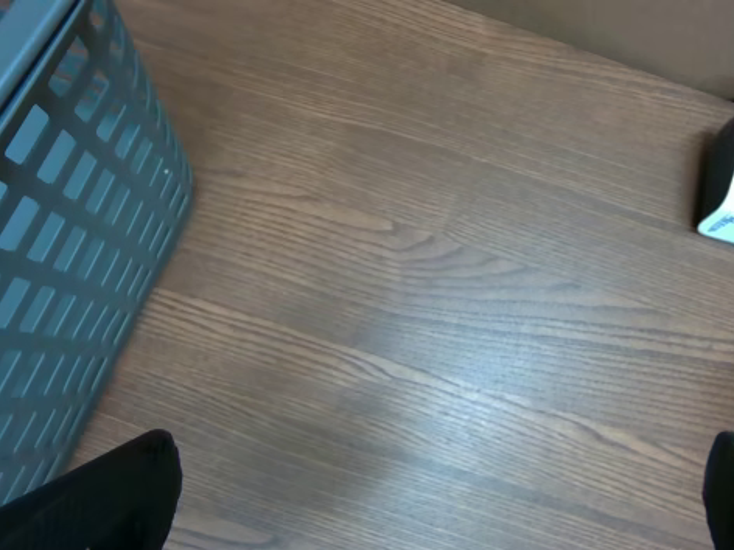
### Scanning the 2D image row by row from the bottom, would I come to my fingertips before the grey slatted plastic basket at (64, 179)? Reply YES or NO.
YES

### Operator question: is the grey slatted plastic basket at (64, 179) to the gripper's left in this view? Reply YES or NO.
YES

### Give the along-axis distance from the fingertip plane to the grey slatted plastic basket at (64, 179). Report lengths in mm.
around 178 mm

